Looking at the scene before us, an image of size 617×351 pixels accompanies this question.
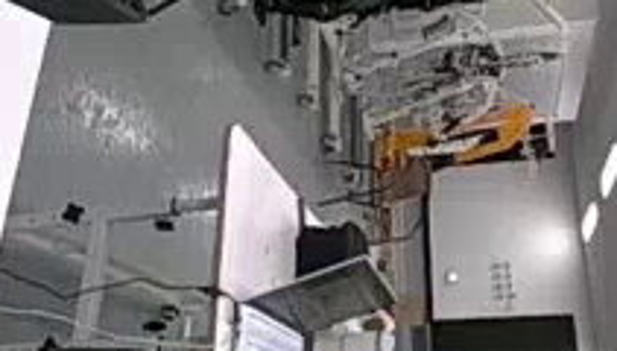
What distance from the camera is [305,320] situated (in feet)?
4.36

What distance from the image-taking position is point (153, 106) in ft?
7.70

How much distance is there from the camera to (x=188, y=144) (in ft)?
8.53

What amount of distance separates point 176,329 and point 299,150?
76.95 inches

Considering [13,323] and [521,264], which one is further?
[521,264]

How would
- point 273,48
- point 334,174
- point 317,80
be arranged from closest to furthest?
1. point 273,48
2. point 317,80
3. point 334,174

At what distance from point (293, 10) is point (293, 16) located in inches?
13.71

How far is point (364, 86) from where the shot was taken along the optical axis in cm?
547.9

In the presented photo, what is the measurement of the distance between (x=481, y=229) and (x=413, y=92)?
3.60 metres

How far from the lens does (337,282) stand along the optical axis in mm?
1135

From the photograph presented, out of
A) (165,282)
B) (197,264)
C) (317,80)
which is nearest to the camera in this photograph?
(165,282)

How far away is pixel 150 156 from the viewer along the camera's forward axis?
7.549 ft

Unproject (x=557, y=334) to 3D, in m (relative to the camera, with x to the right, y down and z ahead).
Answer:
(3.237, 2.075, 7.949)

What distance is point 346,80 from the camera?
5082mm

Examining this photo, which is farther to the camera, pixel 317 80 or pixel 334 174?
pixel 334 174

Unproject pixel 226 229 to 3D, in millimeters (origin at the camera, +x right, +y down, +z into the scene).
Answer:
(-137, 93, 1111)

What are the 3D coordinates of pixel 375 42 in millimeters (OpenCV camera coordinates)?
(615, -1193, 5673)

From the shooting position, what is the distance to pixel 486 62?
430.9 cm

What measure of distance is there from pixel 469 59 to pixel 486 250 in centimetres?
450.1

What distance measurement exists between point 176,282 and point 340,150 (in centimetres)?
266.5

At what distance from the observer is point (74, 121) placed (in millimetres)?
1888

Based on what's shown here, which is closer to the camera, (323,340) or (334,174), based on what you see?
(323,340)

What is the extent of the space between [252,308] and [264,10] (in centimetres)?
257.9
